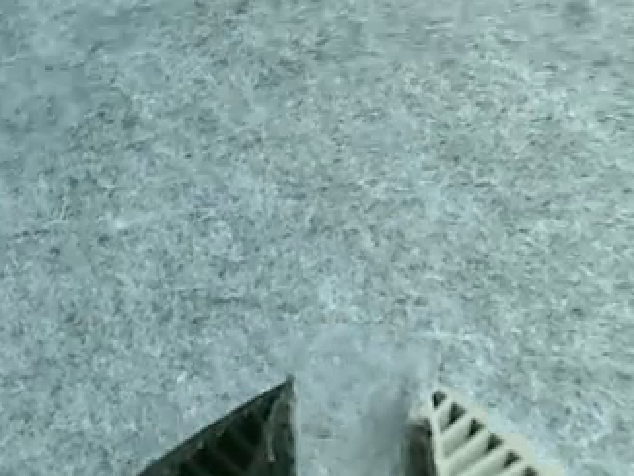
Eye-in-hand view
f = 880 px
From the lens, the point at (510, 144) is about 7.4 inches away.
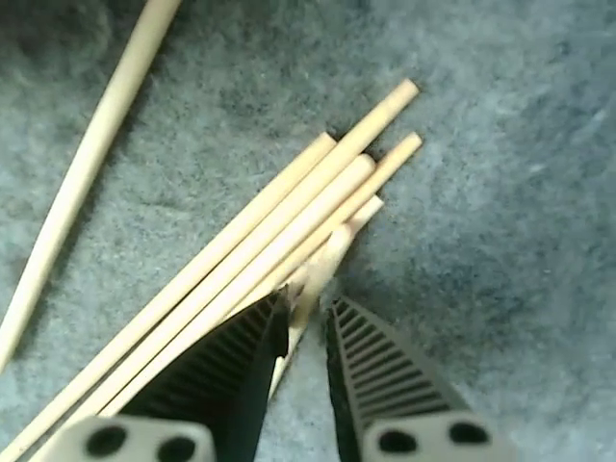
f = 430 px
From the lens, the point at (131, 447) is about 2.8 inches away.
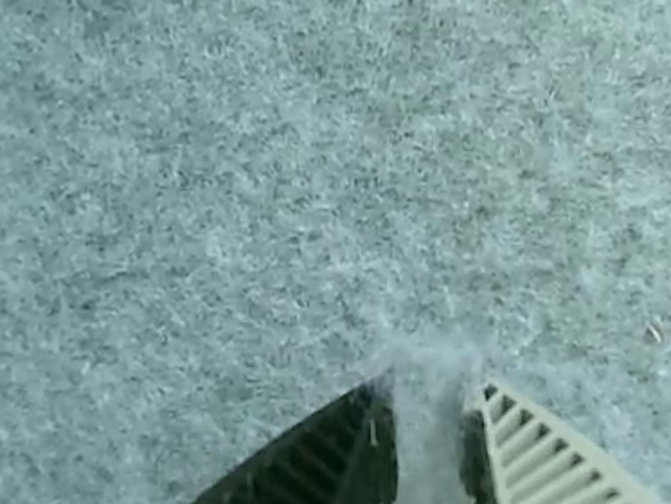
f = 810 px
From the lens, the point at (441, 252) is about 6.0 inches away.
